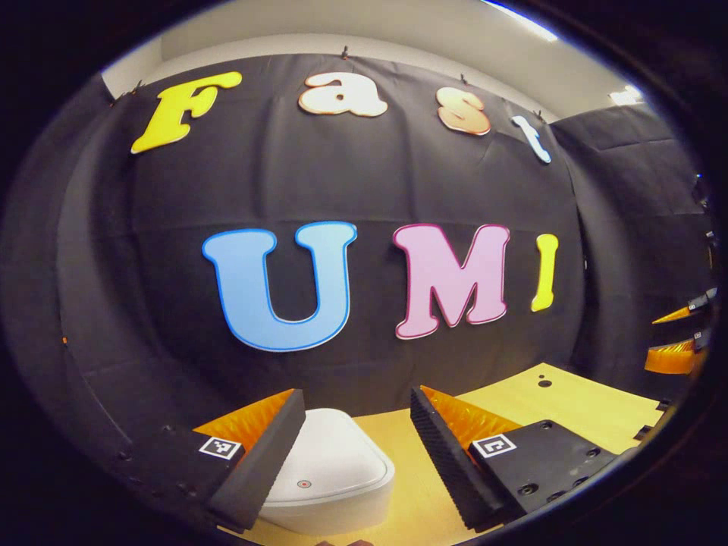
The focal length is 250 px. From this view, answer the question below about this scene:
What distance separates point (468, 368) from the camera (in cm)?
66.7

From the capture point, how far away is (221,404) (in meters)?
0.519

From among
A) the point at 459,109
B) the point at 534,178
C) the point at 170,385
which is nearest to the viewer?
the point at 170,385

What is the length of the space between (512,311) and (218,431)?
2.609ft

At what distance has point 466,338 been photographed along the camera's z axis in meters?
0.633

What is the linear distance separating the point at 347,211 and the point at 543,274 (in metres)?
0.681

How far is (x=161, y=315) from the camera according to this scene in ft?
1.430

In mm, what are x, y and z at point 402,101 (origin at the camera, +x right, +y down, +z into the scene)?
(108, -532, 499)

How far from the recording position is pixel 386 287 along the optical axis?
0.552m

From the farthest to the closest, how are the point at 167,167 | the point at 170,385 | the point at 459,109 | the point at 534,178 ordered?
the point at 534,178, the point at 459,109, the point at 170,385, the point at 167,167

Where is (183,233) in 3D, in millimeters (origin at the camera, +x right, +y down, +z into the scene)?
(-397, -104, 421)

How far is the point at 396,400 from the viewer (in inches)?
25.13

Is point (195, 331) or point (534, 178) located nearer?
point (195, 331)

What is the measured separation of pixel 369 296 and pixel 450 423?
460 millimetres

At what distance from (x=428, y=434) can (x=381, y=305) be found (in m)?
0.463

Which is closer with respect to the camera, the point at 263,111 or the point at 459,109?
the point at 263,111

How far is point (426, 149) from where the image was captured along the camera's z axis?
0.529 meters

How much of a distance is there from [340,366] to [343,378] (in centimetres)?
4.5

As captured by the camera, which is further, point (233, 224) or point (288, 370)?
point (288, 370)

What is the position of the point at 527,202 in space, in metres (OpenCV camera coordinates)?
(0.529, -0.264, 0.627)

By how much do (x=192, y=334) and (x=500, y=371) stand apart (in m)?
0.970

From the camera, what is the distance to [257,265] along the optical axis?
0.474 metres

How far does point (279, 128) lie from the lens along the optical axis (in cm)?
44.0
